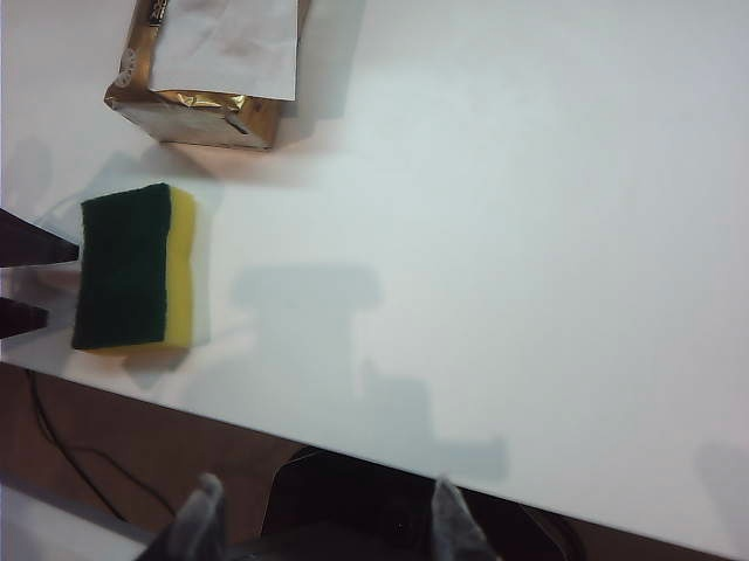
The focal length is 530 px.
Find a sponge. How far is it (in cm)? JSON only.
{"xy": [136, 283], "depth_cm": 33.5}
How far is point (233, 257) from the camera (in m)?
0.35
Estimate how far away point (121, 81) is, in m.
0.33
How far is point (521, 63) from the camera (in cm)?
30.6
